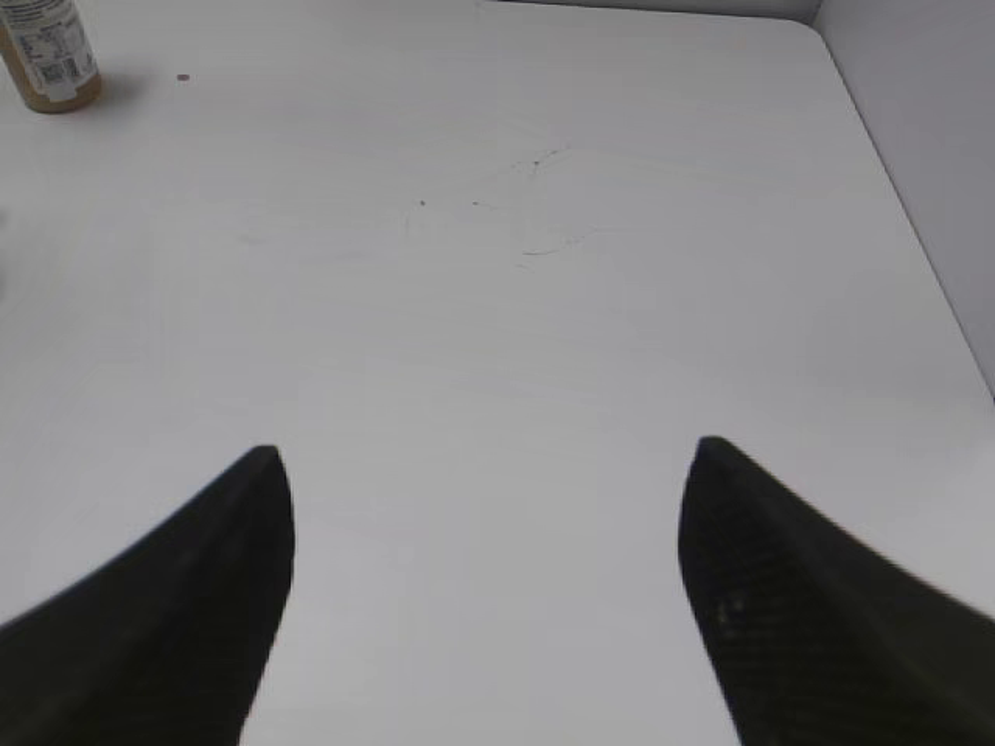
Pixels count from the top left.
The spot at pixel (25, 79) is 23 millimetres above the table.
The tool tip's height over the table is 207 millimetres.
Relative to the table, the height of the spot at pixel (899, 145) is 19 millimetres.
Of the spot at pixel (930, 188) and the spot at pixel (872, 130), the spot at pixel (930, 188) is higher.
